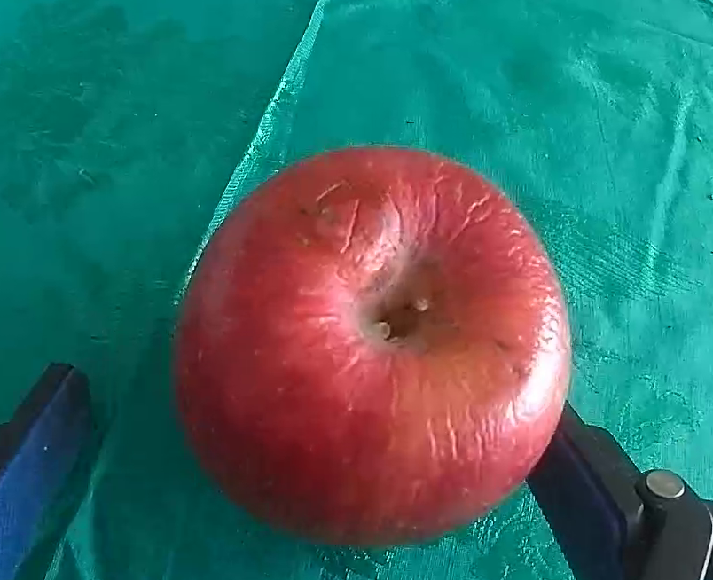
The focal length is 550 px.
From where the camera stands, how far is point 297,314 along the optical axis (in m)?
0.073

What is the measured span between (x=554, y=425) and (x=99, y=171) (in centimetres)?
13.8

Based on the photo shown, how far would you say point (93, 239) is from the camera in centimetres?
13.5

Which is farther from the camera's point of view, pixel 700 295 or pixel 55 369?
pixel 700 295

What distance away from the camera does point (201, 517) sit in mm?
104

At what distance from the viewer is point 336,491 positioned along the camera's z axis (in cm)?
6.9

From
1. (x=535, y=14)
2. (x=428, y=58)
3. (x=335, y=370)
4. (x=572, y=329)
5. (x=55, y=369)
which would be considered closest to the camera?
(x=335, y=370)

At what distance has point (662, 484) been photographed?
0.250 feet

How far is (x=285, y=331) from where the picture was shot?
72 millimetres

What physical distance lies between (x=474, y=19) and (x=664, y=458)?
184 millimetres

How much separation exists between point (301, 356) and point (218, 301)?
0.049 ft

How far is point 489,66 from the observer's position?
0.630 feet

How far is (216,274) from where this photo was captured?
0.078 meters

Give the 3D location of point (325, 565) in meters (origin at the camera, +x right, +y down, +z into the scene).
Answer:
(-0.005, 0.057, 0.103)

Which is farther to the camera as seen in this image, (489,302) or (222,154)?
(222,154)

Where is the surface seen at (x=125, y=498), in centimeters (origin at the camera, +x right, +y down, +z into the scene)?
(-4.7, 4.6, 10.3)

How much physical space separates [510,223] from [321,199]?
0.031 metres

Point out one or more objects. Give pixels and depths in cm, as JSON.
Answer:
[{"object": "red apple", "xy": [372, 345], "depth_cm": 7.4}, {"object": "green tablecloth", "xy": [460, 35], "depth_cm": 20.2}]
